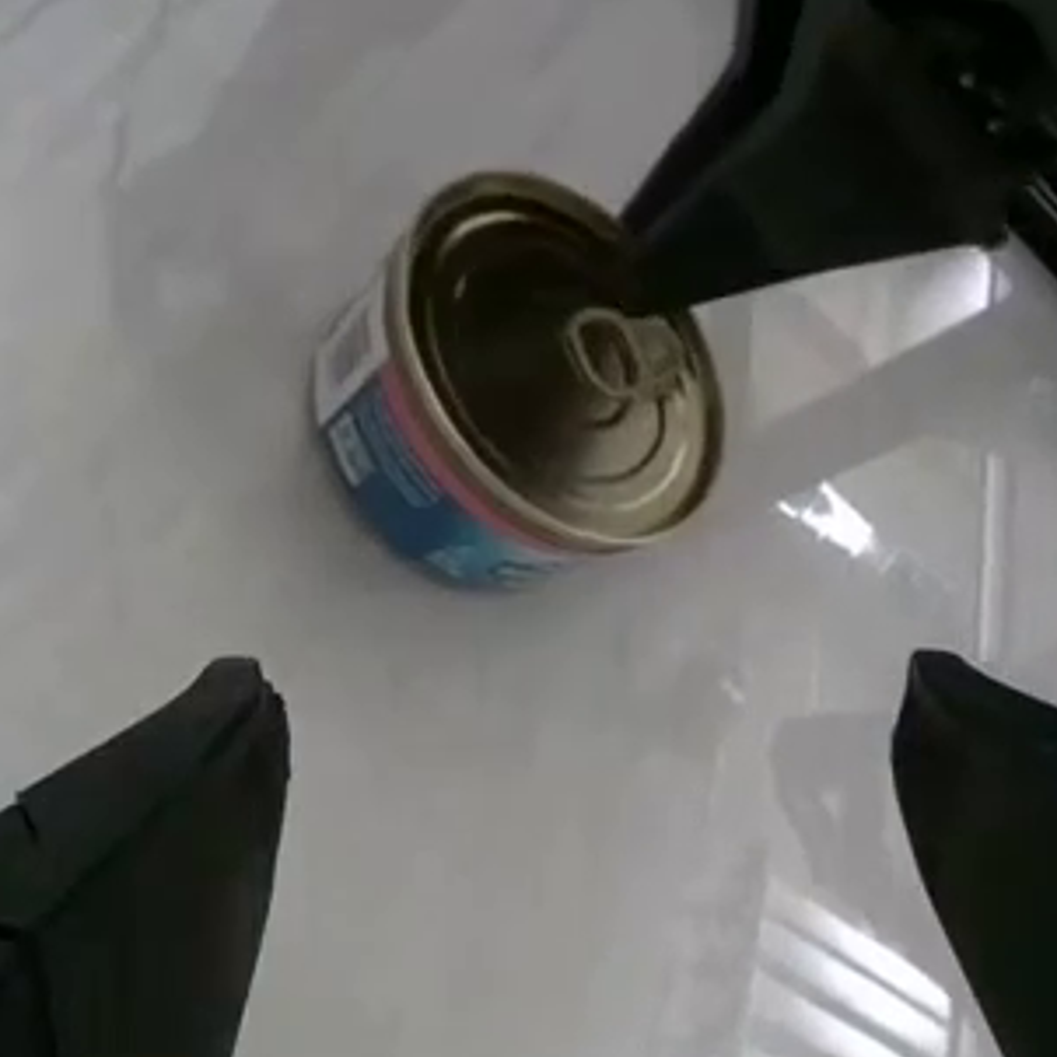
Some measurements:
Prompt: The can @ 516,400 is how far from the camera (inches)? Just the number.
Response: 8.7

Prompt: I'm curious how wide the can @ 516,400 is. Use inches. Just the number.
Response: 3.0

